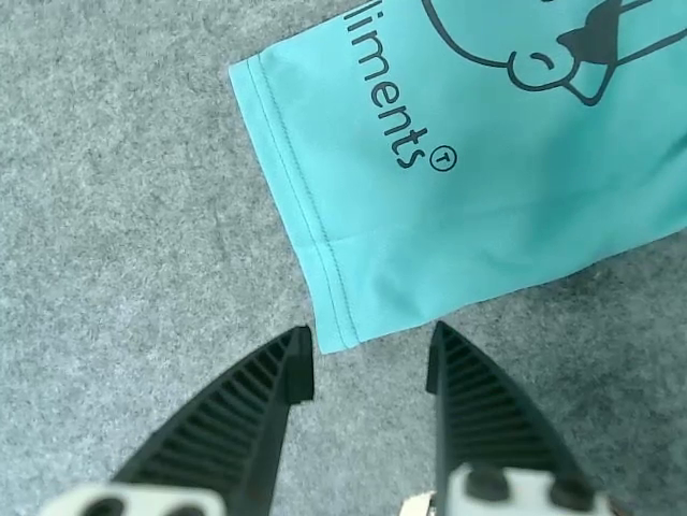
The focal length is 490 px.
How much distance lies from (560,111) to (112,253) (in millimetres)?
216

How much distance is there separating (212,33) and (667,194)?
0.687 ft

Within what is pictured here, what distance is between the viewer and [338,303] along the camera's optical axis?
22.1cm

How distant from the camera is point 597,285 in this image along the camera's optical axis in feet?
0.710

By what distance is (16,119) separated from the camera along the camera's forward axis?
23.6cm

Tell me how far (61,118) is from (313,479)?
0.210m

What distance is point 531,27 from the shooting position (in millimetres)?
206

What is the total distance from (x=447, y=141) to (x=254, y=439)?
0.531ft

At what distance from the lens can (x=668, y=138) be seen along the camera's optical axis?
0.204 meters

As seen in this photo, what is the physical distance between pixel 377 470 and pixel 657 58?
215 mm

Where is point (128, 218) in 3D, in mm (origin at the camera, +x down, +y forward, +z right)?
(-17, 237, -100)

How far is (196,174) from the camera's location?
0.231 m

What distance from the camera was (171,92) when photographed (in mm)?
228

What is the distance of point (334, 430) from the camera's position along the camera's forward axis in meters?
0.232

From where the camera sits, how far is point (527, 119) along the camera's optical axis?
21.0cm

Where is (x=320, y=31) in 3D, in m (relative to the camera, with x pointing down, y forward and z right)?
(-0.097, 0.215, -0.006)

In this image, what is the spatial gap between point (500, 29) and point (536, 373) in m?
0.151

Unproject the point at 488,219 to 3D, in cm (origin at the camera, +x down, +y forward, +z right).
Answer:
(-1.5, 21.6, 6.8)
